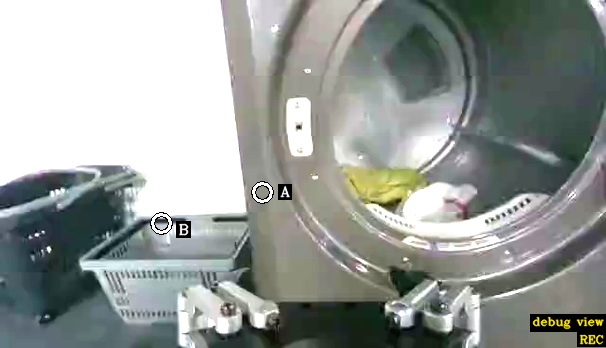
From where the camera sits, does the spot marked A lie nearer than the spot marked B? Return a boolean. True
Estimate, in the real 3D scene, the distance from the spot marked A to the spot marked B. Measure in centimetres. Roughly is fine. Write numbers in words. Three centimetres
